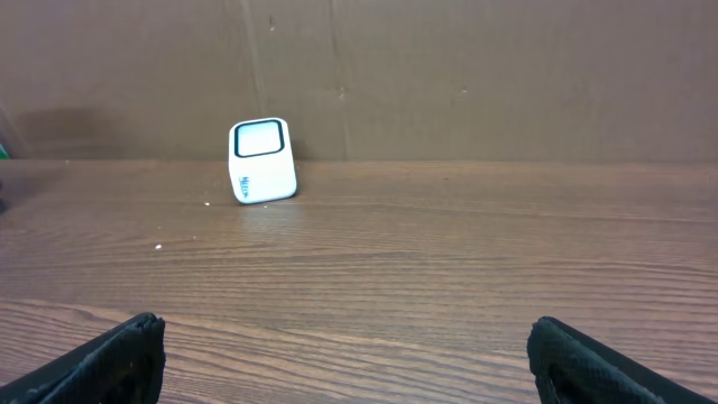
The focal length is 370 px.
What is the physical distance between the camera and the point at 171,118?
2.247 feet

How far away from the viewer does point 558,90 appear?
520 millimetres

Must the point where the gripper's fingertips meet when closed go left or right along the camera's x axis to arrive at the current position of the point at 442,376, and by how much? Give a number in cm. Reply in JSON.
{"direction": "right", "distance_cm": 6.4}

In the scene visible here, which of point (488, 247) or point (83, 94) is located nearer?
point (488, 247)

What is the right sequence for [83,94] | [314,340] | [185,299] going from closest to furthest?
1. [314,340]
2. [185,299]
3. [83,94]

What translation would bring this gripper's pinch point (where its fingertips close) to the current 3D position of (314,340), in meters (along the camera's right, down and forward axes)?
(-0.034, 0.083, 0.210)

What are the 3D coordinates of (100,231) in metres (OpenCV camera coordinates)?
(-0.348, 0.043, 0.491)

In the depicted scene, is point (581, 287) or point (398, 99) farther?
point (398, 99)

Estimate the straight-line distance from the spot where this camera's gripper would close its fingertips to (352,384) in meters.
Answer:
0.200

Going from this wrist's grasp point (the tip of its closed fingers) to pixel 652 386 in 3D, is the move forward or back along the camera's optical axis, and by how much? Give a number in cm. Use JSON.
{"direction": "back", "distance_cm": 3.4}

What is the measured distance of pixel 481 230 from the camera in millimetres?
423

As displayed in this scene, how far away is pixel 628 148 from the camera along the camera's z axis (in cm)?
53.7

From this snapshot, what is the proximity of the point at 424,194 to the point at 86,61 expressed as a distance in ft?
2.171

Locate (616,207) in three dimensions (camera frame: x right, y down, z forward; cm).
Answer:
(32.0, 0.8, 44.3)

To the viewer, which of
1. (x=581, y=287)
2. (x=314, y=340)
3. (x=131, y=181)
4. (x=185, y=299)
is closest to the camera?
(x=314, y=340)

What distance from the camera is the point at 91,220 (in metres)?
0.523

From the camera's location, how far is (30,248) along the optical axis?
0.468 m

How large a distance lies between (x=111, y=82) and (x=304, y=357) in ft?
2.183

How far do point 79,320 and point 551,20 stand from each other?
2.132ft

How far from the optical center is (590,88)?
509mm

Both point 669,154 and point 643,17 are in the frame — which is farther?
point 669,154

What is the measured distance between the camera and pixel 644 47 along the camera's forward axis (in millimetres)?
474

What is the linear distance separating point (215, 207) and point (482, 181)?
39.0cm

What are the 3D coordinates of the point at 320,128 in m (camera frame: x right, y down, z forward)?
(-0.061, -0.124, 0.629)

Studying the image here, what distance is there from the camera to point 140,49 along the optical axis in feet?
2.073

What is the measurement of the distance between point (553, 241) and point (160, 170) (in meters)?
0.652

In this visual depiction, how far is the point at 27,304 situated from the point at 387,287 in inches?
14.64
